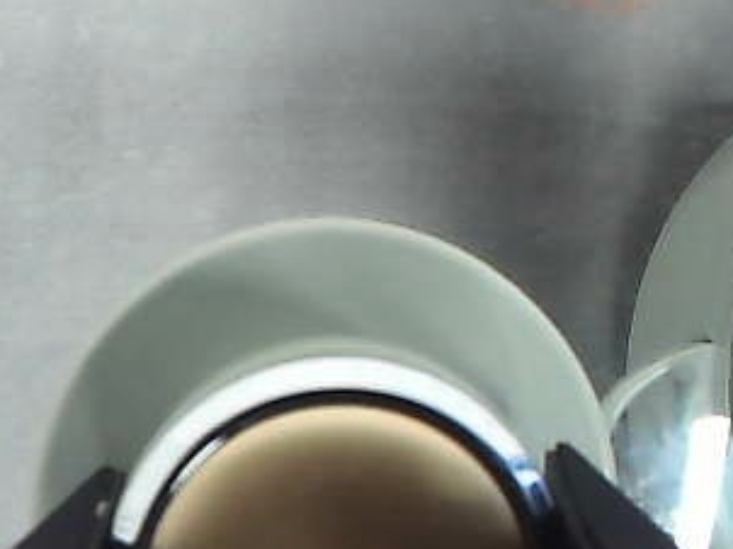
Less than 0.99 m from the camera: is that where point [646, 278] is? yep
Less than 0.76 m from the camera: is that where point [37, 129] is? yep
Less than 0.75 m from the camera: is that where point [513, 214] is? yep
Less than 0.2 m from the camera: is that where point [202, 117] is? nope
Less than 0.26 m from the camera: is that where point [319, 397] is? yep
